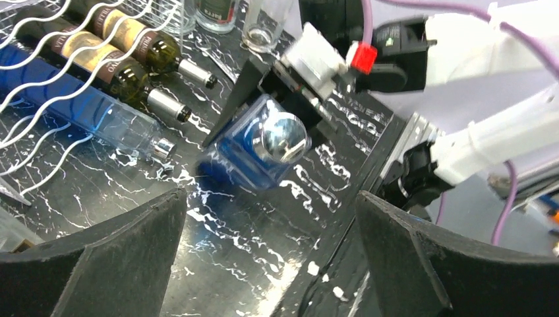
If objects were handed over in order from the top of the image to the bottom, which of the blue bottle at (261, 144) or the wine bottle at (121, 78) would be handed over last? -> the blue bottle
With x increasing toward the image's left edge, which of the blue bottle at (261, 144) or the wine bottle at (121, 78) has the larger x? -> the wine bottle
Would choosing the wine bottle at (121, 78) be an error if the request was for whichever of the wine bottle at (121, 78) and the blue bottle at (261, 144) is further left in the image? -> no
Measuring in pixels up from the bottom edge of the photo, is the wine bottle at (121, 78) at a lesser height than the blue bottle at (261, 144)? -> no
